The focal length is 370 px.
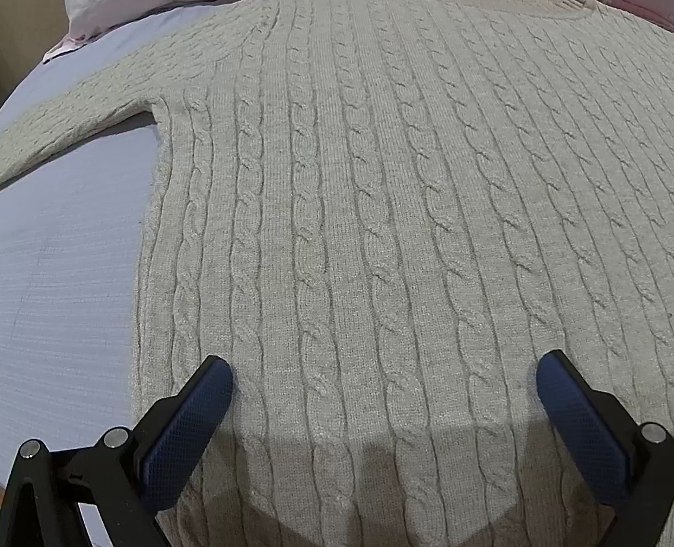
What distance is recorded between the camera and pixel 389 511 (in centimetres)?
9.1

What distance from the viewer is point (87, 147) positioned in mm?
197

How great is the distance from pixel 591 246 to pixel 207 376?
14.4cm

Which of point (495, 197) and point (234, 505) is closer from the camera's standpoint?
point (234, 505)

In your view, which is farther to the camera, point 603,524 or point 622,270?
point 622,270

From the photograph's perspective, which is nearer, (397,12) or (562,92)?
(562,92)

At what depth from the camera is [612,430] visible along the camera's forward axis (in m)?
0.059

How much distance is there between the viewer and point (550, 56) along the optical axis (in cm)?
18.4

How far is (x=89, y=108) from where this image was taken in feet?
0.686

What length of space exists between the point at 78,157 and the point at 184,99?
9.3 cm

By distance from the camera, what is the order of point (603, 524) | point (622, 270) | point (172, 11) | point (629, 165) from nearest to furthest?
1. point (603, 524)
2. point (622, 270)
3. point (629, 165)
4. point (172, 11)

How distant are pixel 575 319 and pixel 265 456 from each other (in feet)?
0.369

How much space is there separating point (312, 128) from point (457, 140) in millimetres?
66

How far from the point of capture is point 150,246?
0.136 metres

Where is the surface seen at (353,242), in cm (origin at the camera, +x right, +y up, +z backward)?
(0.6, 1.1, -13.1)

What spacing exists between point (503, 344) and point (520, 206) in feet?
0.189

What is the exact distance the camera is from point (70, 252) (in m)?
0.157

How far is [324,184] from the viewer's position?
0.145m

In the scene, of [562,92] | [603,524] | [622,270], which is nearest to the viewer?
[603,524]

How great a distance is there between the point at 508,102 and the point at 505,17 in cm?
12.8

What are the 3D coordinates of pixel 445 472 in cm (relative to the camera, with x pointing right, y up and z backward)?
(3.0, -6.0, -9.4)

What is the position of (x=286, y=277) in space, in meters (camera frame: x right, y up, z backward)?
(-0.018, -0.001, -0.128)

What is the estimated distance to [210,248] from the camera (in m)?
0.135
